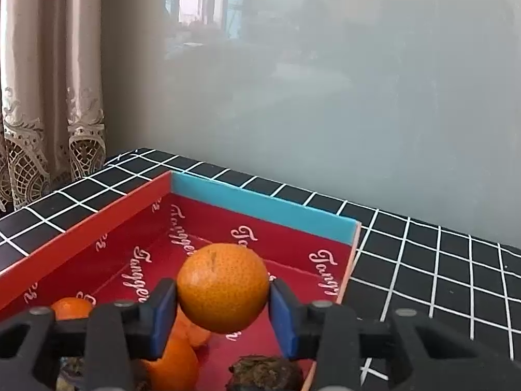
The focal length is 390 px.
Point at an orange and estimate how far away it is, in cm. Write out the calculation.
Pixel: (222, 281)
Edge pixels: (222, 243), (222, 333)
Size in the image = 333 - 243 = 90 px
Physical size ≈ 3.2 cm
Depth = focal length · physical size / size in the image = 390 · 3.2 / 90 = 13.9 cm
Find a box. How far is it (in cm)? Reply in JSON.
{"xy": [136, 242], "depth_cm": 30.7}
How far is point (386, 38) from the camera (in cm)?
39.1
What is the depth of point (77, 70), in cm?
52.3
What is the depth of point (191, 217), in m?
0.34
